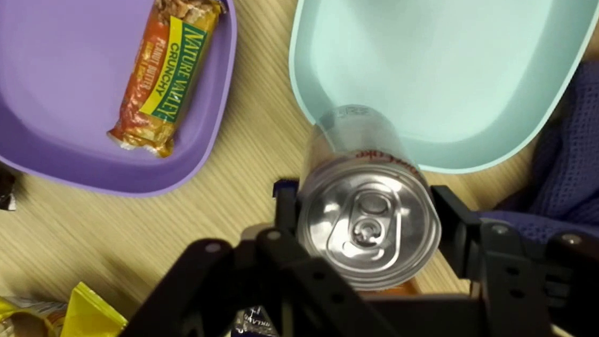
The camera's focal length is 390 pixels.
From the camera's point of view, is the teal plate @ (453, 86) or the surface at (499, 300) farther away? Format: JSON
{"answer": "teal plate @ (453, 86)"}

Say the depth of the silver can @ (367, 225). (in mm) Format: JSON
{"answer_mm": 149}

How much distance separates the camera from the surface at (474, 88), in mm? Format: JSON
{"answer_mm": 290}

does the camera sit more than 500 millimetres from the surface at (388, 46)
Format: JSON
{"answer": false}

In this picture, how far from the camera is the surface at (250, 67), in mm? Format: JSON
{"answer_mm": 284}

